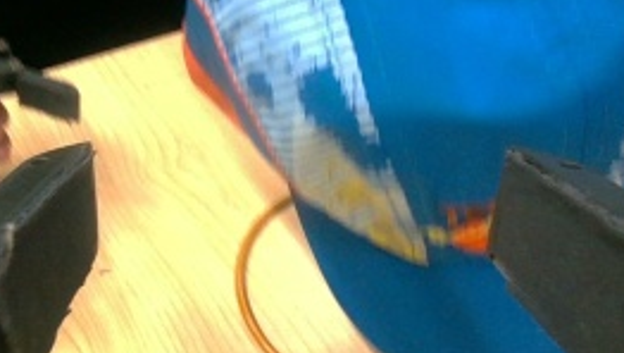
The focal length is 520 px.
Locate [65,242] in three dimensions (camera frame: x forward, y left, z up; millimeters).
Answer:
(79, 40, -11)

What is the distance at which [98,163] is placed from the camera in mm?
382

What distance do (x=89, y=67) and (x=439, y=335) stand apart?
1.340ft

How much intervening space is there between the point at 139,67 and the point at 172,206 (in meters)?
0.199

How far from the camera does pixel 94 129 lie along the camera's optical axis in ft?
1.353

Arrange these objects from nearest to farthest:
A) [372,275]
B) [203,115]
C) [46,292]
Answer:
[46,292] < [372,275] < [203,115]

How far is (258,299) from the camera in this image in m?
0.301

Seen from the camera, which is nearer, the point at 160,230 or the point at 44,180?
the point at 44,180

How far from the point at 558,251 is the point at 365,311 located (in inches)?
6.89

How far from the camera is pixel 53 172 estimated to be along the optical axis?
0.080 meters

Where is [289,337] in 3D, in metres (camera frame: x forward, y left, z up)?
(0.285, 0.013, -0.087)

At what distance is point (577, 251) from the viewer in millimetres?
82

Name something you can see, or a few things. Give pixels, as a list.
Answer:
- cap (475, 46)

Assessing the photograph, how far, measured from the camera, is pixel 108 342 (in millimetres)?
275

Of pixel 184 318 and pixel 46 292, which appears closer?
pixel 46 292

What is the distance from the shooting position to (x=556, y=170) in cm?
9.0

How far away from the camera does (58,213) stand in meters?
0.076

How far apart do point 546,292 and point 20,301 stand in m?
0.080
